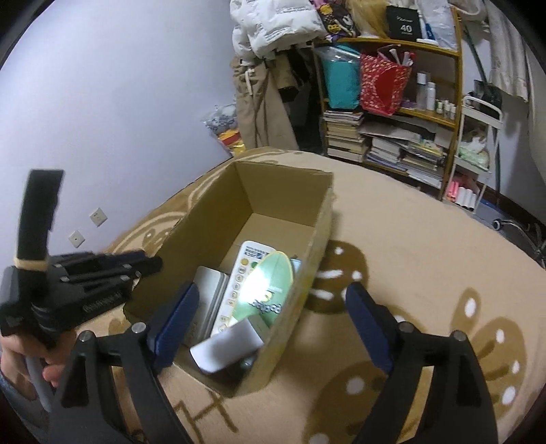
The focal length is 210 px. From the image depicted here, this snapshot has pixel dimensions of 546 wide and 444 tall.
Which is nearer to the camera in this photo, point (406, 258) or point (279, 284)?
point (279, 284)

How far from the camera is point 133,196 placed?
3.372 ft

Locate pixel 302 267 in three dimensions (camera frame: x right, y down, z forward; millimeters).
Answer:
(24, 32, 164)

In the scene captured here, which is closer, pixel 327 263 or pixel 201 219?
pixel 201 219

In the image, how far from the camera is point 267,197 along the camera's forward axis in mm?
314

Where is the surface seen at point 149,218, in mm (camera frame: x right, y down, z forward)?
(-311, -24, 469)

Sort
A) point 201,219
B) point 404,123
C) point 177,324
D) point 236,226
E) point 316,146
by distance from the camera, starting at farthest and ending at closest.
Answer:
point 316,146, point 404,123, point 236,226, point 201,219, point 177,324

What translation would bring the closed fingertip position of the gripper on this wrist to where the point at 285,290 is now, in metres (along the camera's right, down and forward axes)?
(0.012, 0.025, 0.072)

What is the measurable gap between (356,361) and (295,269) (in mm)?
128

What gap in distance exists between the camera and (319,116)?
101.0 cm

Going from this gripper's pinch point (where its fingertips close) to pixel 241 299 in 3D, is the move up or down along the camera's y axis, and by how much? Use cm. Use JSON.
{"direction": "down", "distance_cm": 3.6}

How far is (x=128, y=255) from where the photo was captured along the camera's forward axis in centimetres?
17.4

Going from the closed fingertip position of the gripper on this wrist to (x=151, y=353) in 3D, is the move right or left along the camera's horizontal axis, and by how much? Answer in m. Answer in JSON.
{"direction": "left", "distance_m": 0.047}

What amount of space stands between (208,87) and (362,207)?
1189 millimetres

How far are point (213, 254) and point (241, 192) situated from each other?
10.2 cm

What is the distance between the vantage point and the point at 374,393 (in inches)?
5.94

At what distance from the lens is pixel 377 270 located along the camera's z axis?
252 millimetres

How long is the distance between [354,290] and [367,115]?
1055 mm

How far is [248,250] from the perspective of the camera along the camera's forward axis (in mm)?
228

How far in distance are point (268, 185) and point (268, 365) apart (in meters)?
0.227

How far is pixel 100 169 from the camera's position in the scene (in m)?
0.817

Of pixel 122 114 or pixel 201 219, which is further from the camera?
pixel 122 114

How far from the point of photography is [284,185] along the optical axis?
280 millimetres

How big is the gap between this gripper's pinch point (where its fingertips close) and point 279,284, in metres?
0.078

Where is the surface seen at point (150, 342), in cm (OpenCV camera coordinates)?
(-4.8, 4.5, 6.3)

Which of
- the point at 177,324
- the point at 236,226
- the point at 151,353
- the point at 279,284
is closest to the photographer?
the point at 151,353

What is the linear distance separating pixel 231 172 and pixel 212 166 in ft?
3.683
